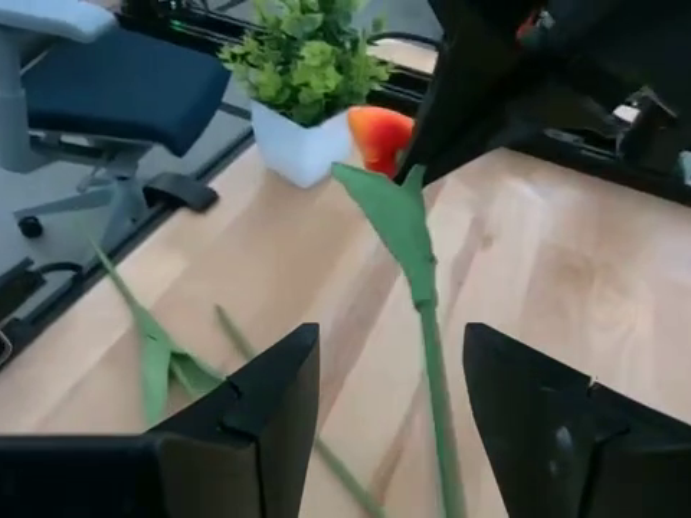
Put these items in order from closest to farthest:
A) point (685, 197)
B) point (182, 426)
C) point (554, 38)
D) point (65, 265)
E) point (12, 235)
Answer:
point (182, 426) < point (554, 38) < point (65, 265) < point (685, 197) < point (12, 235)

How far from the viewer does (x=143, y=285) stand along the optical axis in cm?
32.1

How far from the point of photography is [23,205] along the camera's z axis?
4.821ft

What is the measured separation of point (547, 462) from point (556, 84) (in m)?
0.12

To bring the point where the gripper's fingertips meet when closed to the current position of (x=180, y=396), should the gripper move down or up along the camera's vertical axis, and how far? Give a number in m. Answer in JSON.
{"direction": "down", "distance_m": 0.061}

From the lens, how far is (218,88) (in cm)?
112.4

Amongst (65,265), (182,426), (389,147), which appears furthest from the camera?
(65,265)

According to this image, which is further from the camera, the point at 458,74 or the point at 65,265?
the point at 65,265

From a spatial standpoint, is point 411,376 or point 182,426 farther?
point 411,376

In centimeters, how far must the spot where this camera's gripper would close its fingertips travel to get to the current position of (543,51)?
11.2

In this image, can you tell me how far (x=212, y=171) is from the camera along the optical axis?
1.354ft

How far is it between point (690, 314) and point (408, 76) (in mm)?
366

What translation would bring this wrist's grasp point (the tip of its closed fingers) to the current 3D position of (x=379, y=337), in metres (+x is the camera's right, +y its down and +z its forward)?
(0.012, 0.033, 0.203)

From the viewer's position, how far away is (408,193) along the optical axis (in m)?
0.18

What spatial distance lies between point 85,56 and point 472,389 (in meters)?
1.31

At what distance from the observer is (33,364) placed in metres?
0.27

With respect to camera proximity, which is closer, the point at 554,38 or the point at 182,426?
the point at 182,426

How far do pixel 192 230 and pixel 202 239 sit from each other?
0.044ft

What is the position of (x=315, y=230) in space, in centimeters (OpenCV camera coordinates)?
(-2.4, -2.3, 37.6)

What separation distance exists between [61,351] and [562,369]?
0.29 m

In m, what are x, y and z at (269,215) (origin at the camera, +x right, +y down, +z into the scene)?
(-0.062, -0.036, 0.383)

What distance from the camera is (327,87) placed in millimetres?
317

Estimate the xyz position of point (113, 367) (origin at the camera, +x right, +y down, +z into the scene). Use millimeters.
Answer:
(-140, 66, 278)

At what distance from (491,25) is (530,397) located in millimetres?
109

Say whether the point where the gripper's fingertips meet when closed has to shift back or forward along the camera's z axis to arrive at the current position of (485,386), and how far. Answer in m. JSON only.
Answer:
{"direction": "back", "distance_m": 0.018}

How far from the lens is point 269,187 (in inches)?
16.05

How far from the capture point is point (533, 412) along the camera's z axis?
0.07 metres
